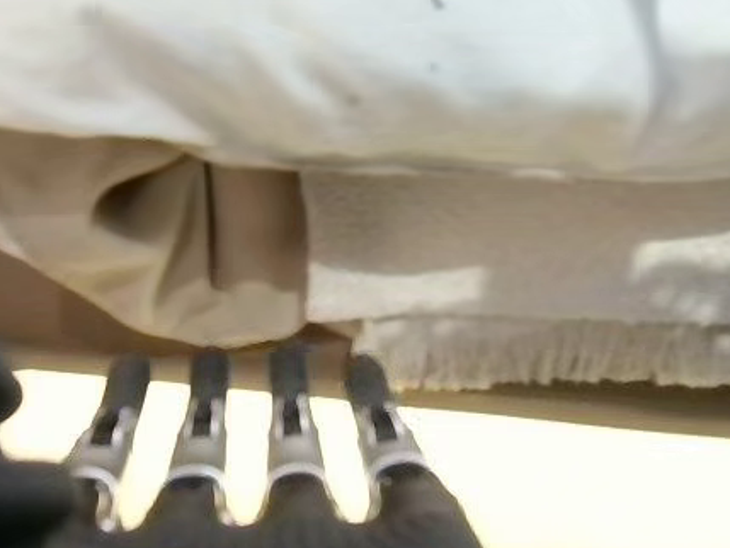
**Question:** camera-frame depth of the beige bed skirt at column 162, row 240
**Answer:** 9.5 in

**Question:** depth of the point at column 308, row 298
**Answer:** 11.2 in

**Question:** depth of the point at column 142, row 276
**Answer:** 9.8 in

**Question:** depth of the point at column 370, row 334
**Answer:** 12.4 in

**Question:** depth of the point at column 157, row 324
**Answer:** 11.0 in

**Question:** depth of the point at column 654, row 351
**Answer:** 11.9 in

